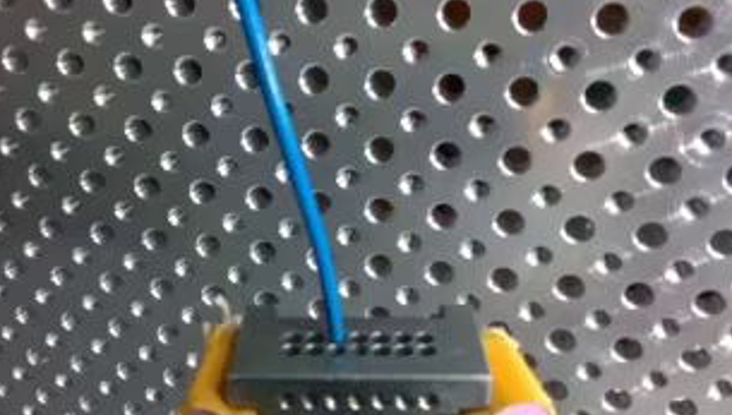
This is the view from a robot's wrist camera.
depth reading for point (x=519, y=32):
20 centimeters.
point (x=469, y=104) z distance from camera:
21 centimeters.
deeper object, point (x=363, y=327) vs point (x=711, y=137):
Point (x=711, y=137).
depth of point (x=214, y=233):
25 centimeters.
